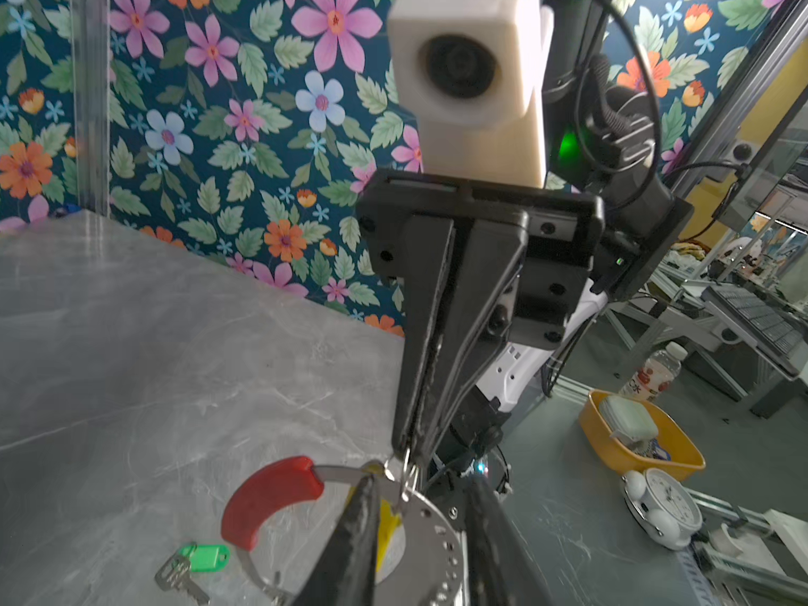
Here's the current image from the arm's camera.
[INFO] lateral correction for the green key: left
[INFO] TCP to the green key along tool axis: 5.7in
